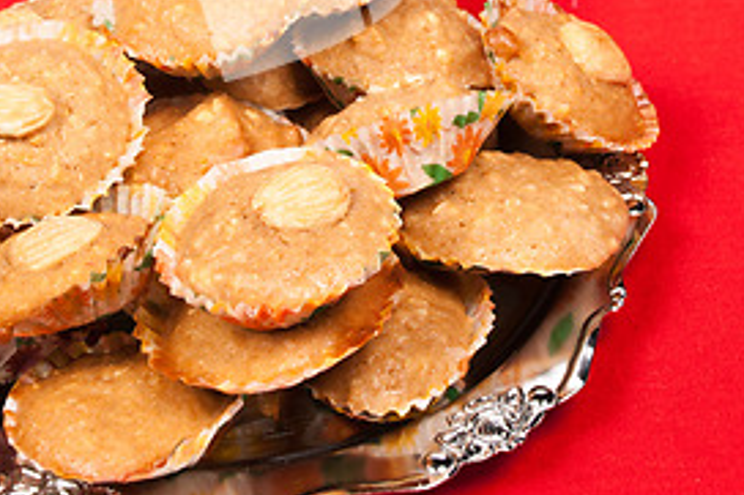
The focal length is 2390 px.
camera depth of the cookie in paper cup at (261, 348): 61 cm
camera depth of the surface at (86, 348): 63 cm
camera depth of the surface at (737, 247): 69 cm
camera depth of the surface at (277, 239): 62 cm
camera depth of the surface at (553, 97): 67 cm
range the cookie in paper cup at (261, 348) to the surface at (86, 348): 5 cm
